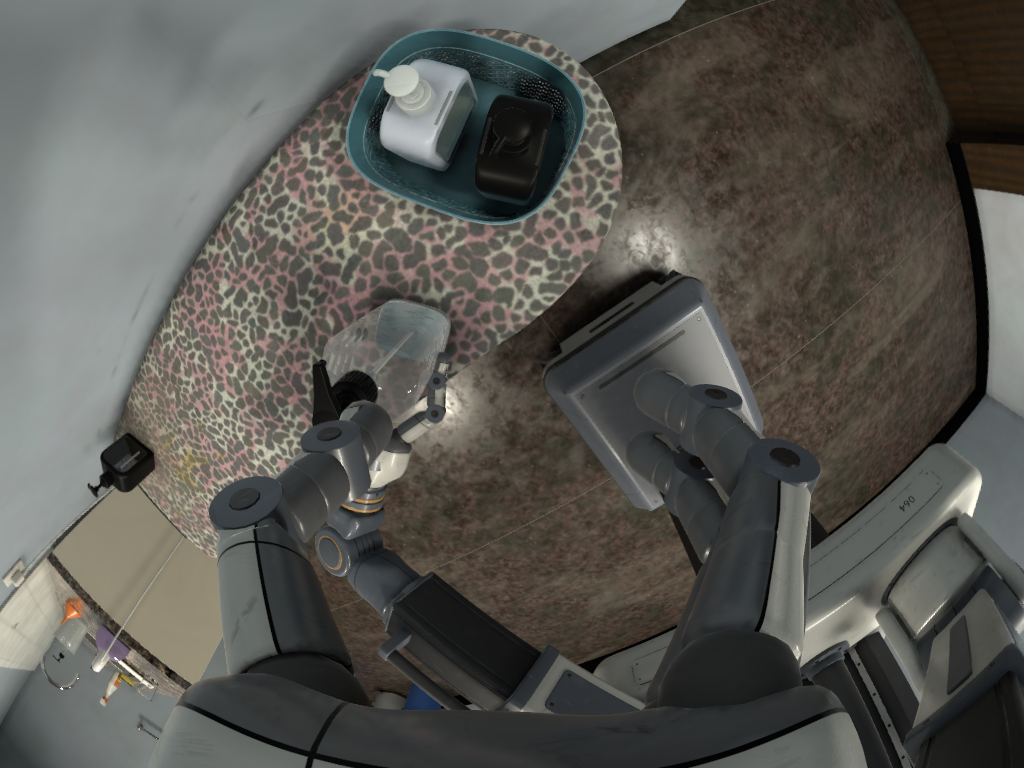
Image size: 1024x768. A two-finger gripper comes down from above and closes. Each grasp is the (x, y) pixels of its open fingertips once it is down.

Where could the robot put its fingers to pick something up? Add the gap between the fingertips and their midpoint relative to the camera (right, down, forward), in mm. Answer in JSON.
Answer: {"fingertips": [[472, 141], [554, 158]], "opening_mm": 75, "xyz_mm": [1, -210, 307]}

